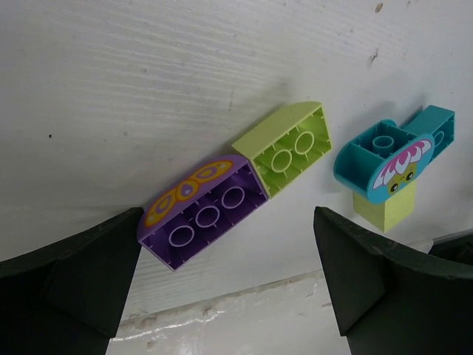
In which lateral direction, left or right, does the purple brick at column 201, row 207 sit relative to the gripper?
left

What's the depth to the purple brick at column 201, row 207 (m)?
approx. 0.133 m

